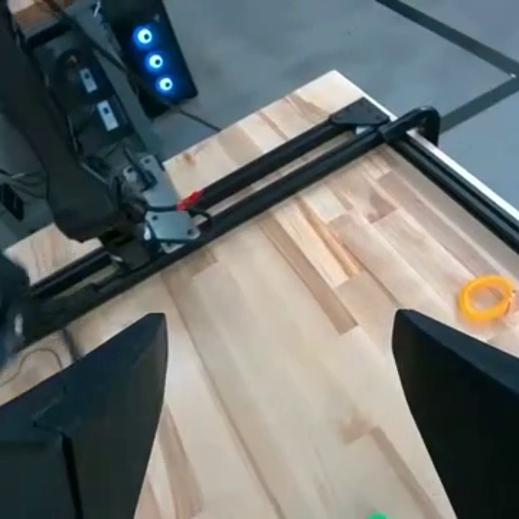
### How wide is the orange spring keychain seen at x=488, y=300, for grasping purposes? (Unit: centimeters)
5.2 cm

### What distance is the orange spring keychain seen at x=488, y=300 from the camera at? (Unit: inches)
18.5 in

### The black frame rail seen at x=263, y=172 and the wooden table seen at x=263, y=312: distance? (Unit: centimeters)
20.4 cm

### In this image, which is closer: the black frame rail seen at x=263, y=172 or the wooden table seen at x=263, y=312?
the wooden table

